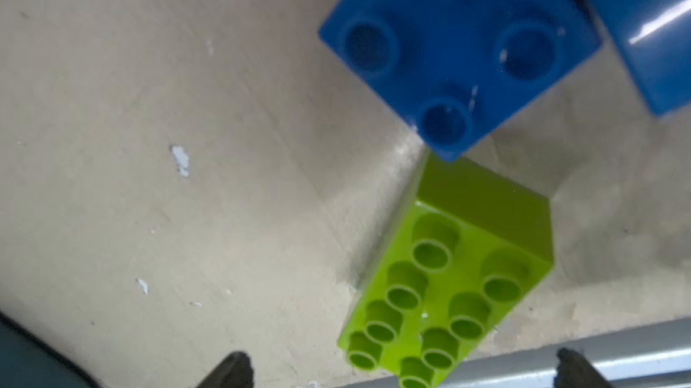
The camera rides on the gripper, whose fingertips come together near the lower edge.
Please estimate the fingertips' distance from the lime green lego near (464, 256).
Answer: 3.4 cm.
